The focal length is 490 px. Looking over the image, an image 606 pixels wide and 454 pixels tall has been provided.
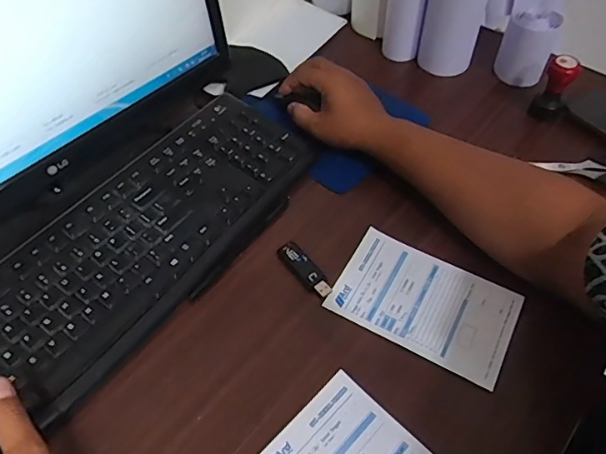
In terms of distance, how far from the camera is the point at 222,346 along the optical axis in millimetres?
443

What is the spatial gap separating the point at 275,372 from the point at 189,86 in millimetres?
403

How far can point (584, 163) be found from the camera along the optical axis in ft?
1.849

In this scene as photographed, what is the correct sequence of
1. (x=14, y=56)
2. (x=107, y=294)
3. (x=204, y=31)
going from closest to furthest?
(x=14, y=56) < (x=107, y=294) < (x=204, y=31)

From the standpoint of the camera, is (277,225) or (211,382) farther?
(277,225)

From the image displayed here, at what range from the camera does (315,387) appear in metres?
0.420

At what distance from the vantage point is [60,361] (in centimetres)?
41.8

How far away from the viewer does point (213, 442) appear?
39.0 cm

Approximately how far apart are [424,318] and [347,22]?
49.7cm

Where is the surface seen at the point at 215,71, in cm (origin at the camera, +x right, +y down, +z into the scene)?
(-11.5, -20.6, 65.6)

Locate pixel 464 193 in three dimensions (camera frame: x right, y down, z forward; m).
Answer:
(0.159, -0.033, 0.480)

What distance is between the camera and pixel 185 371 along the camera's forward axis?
0.425 meters

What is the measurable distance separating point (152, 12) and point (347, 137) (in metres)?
0.233

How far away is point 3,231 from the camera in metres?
0.515

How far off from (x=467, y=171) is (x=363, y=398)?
0.786 feet

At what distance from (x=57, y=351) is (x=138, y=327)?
2.64 inches

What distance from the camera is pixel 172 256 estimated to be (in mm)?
477

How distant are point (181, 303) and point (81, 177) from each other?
0.210 m

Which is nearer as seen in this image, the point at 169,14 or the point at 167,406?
the point at 167,406

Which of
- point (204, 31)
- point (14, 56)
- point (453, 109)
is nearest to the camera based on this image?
point (14, 56)

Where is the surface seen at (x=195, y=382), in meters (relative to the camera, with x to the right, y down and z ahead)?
(-0.092, 0.133, 0.419)

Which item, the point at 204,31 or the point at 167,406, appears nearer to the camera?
the point at 167,406

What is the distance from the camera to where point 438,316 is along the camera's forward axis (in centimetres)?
45.6
